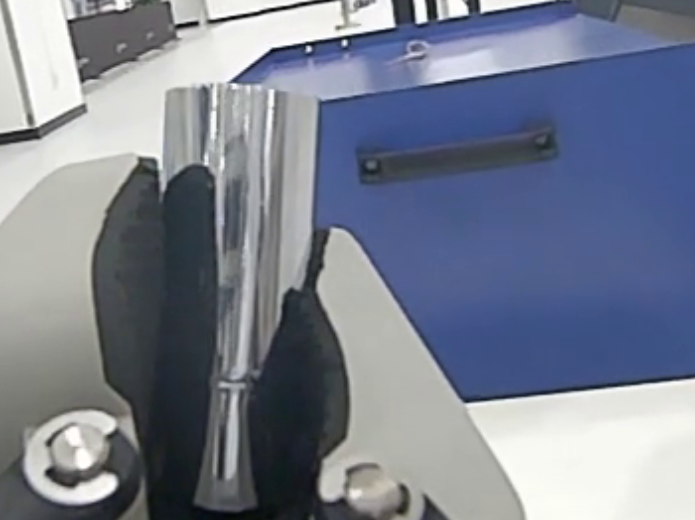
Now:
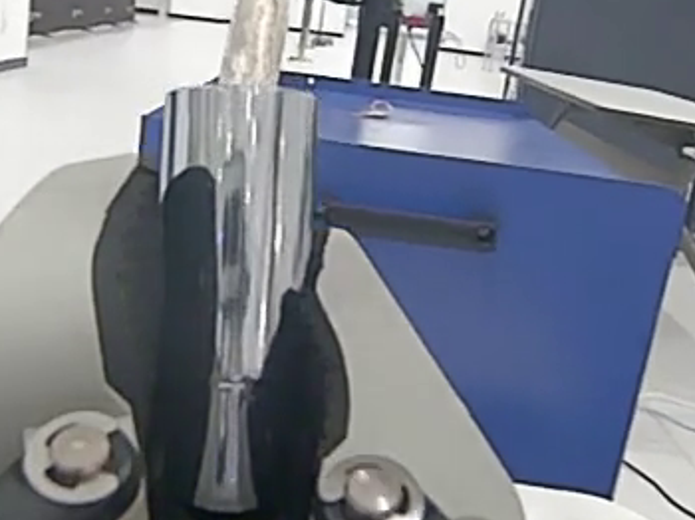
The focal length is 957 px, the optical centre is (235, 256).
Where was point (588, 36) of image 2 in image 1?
out of view
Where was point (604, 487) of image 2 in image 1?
out of view
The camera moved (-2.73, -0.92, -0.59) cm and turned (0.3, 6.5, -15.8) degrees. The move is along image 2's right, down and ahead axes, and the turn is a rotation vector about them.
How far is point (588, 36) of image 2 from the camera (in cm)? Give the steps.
Match in image 1: out of view, so can't triangulate
Depth by eye ≈ 414.0 cm
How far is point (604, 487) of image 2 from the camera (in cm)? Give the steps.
Match in image 1: out of view, so can't triangulate
Depth by eye ≈ 75.8 cm
